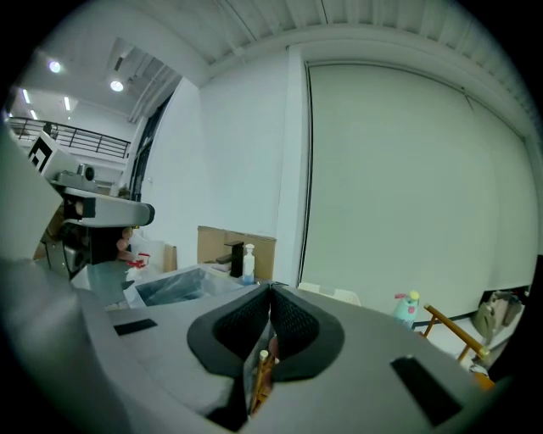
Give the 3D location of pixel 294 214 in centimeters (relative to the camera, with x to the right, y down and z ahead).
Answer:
(10.3, -2.3, 58.1)

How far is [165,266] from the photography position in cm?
97.7

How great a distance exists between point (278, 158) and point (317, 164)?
26.5cm

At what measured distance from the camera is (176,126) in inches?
47.18

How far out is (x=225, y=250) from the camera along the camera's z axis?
2.386 ft

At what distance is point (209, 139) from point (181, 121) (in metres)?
0.91

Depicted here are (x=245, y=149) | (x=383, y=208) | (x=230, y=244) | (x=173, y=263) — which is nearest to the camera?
(x=230, y=244)

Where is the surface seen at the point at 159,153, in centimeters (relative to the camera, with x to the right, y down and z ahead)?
(-157.9, -91.8, 132.9)

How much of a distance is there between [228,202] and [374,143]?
995 millimetres

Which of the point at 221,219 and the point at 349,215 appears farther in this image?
the point at 221,219

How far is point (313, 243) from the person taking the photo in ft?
2.42

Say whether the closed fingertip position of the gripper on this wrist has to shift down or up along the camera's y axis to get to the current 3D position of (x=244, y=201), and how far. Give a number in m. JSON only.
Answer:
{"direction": "up", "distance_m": 0.156}

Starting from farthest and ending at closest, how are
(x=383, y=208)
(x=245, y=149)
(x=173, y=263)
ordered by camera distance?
(x=173, y=263) > (x=245, y=149) > (x=383, y=208)

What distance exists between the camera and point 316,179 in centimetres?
74.5

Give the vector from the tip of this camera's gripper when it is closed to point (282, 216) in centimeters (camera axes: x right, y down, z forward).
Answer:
(5.3, -6.5, 49.8)

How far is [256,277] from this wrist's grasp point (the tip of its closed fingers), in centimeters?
56.2

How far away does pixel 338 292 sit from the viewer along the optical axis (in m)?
0.48

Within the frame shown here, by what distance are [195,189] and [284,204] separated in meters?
0.75

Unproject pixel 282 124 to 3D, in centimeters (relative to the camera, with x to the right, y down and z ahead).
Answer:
(5.7, -56.6, 65.6)

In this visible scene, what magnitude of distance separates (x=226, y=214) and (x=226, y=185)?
0.636 feet

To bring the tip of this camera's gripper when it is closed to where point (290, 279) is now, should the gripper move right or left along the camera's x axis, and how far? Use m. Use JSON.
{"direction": "right", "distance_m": 0.095}

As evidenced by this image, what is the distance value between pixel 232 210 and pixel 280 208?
1.046 ft

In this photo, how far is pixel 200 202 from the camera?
872 millimetres

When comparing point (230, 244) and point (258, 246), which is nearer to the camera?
point (230, 244)

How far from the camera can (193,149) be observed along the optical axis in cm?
96.9

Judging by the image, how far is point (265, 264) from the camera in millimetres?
616
